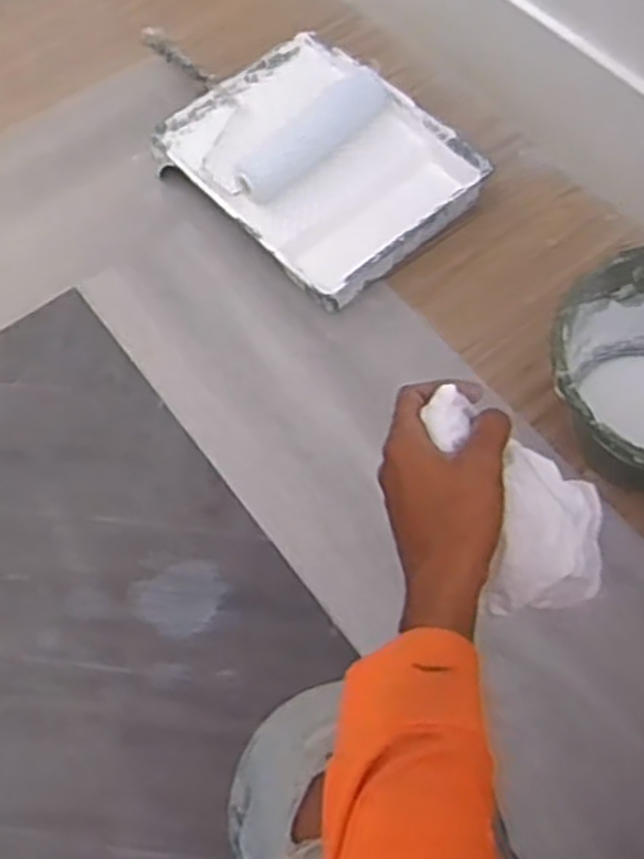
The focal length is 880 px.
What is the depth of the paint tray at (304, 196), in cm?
116.2
